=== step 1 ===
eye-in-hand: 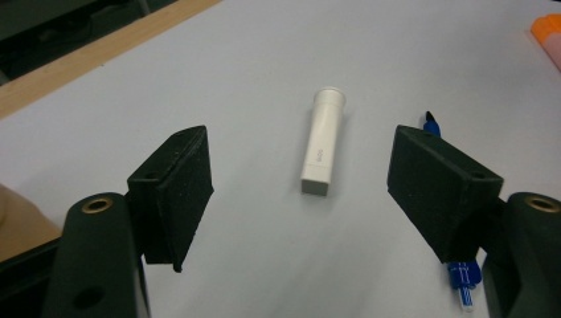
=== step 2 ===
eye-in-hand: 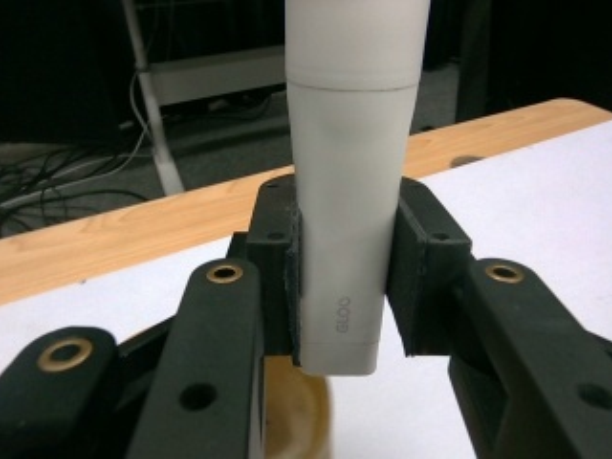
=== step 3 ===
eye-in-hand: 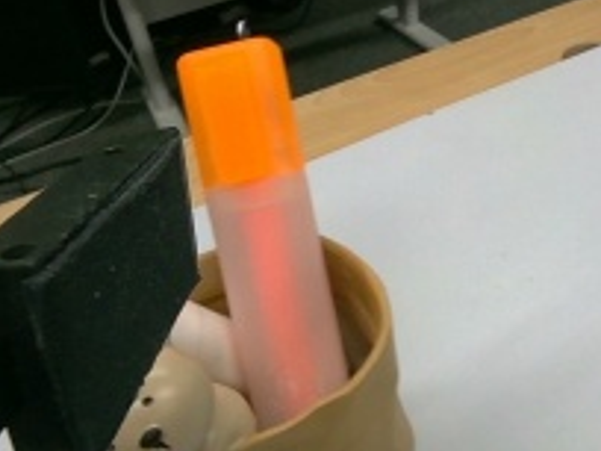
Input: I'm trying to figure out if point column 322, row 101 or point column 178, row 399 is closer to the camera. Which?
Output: Point column 178, row 399
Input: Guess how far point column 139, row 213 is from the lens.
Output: About 89 millimetres
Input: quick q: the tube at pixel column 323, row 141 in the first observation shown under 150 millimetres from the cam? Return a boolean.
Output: False
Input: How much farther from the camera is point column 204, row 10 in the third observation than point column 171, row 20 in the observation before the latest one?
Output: 399 millimetres
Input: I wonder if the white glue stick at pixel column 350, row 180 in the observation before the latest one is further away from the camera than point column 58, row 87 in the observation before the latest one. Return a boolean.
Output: False
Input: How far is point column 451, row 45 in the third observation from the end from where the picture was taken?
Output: About 304 millimetres
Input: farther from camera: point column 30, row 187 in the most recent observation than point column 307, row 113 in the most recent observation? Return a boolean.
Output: True
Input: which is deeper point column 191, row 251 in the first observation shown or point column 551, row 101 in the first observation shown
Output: Point column 551, row 101 in the first observation shown
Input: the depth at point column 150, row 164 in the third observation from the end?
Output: About 81 millimetres
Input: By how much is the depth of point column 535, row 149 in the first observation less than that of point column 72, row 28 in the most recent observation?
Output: 1401 millimetres
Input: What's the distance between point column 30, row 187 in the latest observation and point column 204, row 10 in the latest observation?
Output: About 798 millimetres
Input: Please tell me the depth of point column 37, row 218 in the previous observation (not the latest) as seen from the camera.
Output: About 1419 millimetres
